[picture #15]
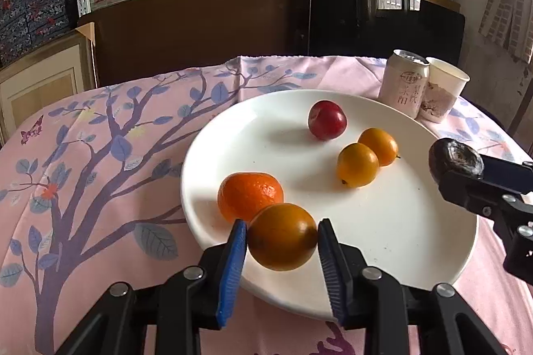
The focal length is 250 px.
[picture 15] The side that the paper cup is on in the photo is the right.
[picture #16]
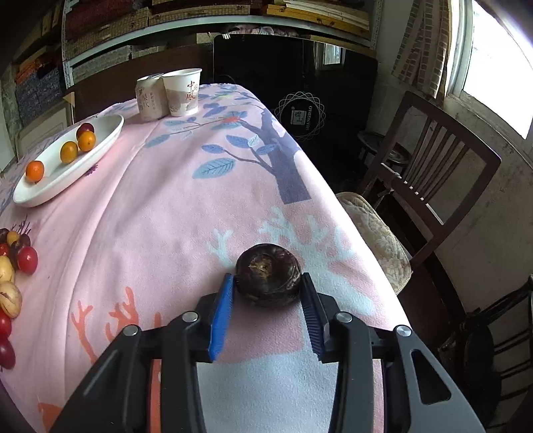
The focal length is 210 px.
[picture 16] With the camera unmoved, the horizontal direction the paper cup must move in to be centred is right.
